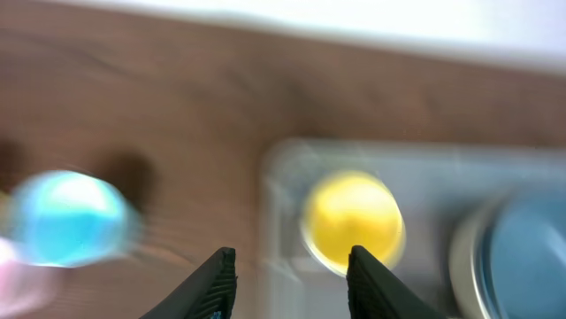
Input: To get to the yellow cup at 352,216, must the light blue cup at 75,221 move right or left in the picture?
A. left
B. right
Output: B.
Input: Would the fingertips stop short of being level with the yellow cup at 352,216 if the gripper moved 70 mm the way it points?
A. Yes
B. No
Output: A.
